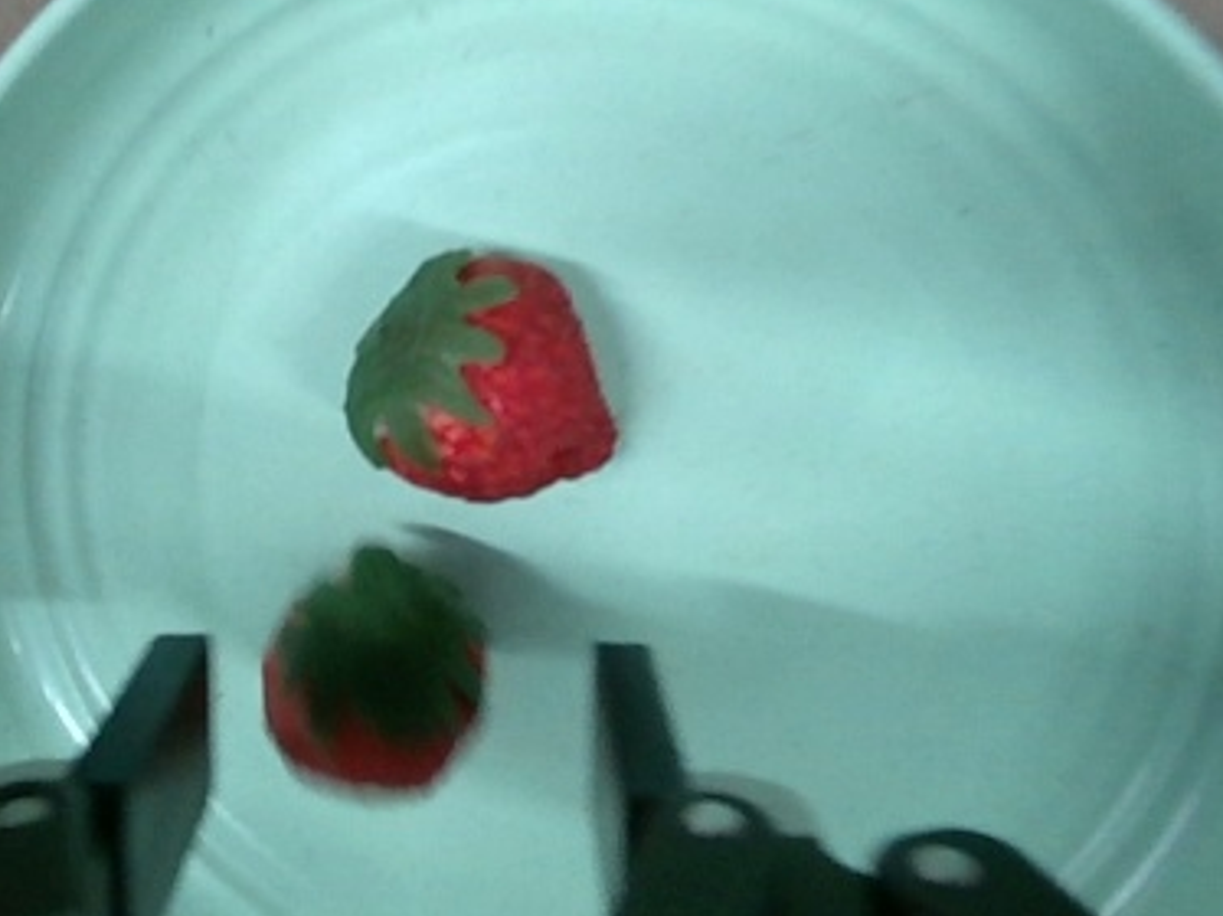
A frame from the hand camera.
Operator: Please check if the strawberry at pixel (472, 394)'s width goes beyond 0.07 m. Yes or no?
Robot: no
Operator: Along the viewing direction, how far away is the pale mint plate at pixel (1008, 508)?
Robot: approx. 16.5 cm
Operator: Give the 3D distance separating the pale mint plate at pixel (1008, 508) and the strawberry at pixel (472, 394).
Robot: approx. 7.3 cm
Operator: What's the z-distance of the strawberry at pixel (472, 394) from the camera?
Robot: approx. 15.3 cm
